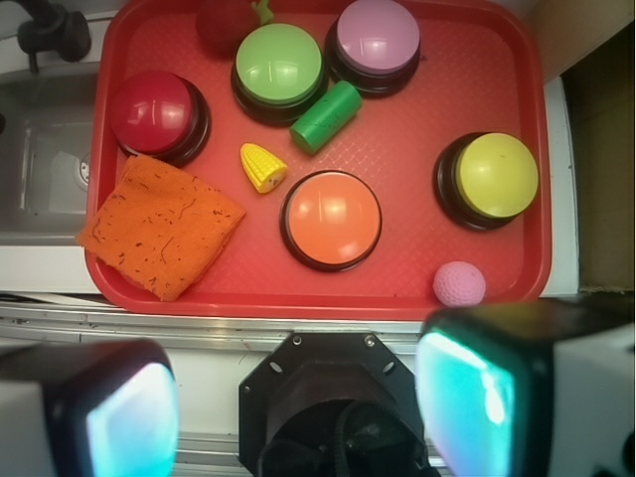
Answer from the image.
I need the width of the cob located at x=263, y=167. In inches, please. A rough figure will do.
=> about 1 in
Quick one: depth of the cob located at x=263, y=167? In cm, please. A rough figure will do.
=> about 26 cm
